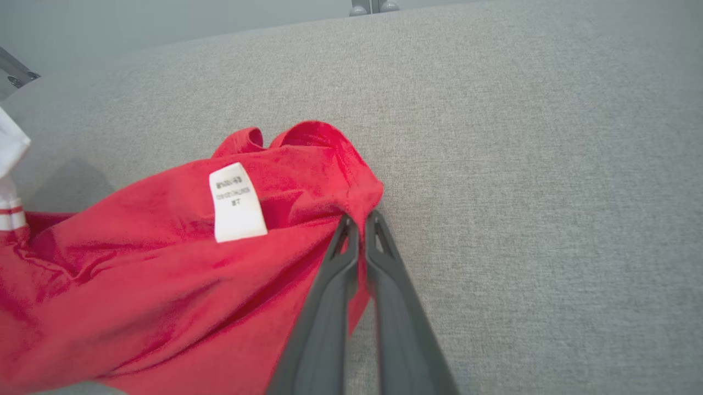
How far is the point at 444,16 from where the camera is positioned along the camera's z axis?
292mm

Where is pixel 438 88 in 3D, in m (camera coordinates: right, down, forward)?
(0.073, -0.090, 0.226)

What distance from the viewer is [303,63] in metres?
0.273

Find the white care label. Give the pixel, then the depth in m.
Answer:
[236,203], 0.141 m

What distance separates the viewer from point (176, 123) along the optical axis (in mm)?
257

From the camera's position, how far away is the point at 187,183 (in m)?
0.152

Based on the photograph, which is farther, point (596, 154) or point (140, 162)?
point (140, 162)

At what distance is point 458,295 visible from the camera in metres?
0.153

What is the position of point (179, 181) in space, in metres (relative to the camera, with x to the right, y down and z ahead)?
(-0.098, -0.009, 0.153)

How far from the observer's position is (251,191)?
14.2 centimetres

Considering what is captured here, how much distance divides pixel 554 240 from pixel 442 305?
0.254 ft

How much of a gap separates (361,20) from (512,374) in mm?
354

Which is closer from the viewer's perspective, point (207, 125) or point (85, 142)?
point (207, 125)

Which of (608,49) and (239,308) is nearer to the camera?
(239,308)

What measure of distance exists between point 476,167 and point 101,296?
24.1 centimetres

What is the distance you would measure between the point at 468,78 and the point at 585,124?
0.092 metres

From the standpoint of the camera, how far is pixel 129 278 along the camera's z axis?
0.482 feet

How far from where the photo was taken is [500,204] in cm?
17.2
